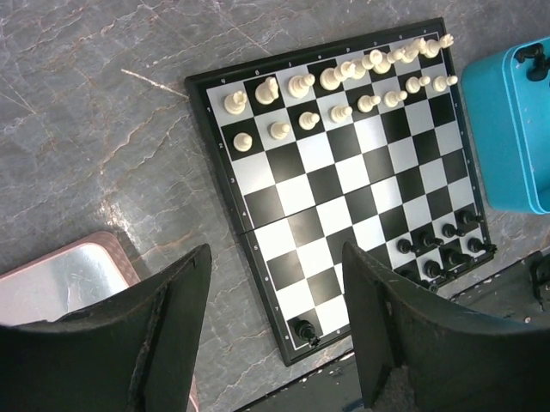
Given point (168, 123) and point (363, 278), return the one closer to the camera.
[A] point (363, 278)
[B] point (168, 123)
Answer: [A]
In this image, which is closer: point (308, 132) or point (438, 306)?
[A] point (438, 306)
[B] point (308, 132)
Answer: [A]
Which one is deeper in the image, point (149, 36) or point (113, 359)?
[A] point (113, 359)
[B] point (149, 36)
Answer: [B]
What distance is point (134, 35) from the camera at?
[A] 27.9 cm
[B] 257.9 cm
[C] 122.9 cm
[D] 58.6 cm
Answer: [A]
